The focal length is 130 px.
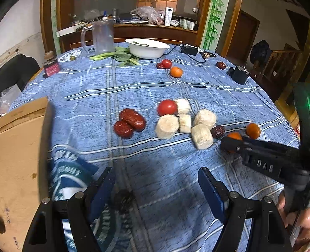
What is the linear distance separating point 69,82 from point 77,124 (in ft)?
0.551

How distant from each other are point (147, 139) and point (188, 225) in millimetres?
129

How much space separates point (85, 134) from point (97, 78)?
0.535 feet

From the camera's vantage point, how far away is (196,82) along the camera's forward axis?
1.041 feet

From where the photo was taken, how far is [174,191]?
139 mm

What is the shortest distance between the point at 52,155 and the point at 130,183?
130mm

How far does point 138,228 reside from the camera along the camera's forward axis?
0.104 metres

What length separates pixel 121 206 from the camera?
0.117 meters

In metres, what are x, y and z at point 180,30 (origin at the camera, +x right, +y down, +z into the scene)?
(0.188, -0.718, 0.756)

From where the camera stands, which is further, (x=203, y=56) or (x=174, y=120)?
(x=203, y=56)

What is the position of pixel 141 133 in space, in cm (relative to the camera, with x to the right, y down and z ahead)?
(-2.1, 1.1, 19.1)

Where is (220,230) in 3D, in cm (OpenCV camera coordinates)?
(8.1, 12.7, 10.3)

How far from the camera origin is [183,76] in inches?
13.02

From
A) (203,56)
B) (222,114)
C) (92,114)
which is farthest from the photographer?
(203,56)

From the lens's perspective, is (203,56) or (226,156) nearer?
(226,156)

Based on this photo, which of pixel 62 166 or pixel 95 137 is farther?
pixel 95 137

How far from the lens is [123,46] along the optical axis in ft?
1.588

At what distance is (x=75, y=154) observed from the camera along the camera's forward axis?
14.9 centimetres

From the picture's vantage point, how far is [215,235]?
0.325 feet

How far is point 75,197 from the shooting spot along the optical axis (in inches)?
2.51

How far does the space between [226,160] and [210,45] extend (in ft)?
3.864

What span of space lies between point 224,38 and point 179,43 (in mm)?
417

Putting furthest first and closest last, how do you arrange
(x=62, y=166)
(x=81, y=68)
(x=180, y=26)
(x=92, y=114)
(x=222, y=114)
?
1. (x=180, y=26)
2. (x=81, y=68)
3. (x=222, y=114)
4. (x=92, y=114)
5. (x=62, y=166)
